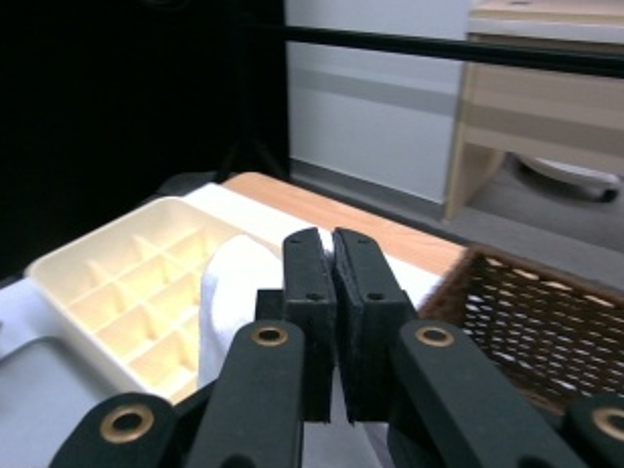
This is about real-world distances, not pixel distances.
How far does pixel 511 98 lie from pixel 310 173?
34.51 inches

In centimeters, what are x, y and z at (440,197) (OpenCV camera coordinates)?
(48.0, -13.7, 168.3)

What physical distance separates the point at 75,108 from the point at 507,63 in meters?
1.228

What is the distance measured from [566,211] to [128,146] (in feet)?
5.377

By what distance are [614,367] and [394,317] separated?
0.357 metres

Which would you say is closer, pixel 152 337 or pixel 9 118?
pixel 152 337

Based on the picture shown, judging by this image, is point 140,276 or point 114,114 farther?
point 114,114

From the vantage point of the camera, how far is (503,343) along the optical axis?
1.323 feet

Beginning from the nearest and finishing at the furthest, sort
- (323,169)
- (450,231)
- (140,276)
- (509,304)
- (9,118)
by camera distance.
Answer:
(509,304), (140,276), (9,118), (450,231), (323,169)

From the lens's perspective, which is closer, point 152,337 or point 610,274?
point 152,337

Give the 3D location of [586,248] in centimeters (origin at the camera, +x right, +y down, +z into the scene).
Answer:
(92.5, 4.8, 153.0)

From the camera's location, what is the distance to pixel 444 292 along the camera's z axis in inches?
13.17

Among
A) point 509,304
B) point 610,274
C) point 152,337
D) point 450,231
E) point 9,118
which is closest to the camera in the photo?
point 509,304

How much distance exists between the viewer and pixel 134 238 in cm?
53.5

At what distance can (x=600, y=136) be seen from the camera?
4.266 feet

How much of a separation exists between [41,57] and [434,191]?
4.469 feet

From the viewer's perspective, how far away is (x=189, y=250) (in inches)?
21.20

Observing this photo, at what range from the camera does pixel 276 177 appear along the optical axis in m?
1.772

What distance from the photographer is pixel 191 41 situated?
1.574m

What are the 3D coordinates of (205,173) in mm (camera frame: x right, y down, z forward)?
(-449, -255, 1831)

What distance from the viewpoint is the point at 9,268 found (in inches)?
53.04

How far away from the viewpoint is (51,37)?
121.3 centimetres

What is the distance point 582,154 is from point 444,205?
18.45 inches
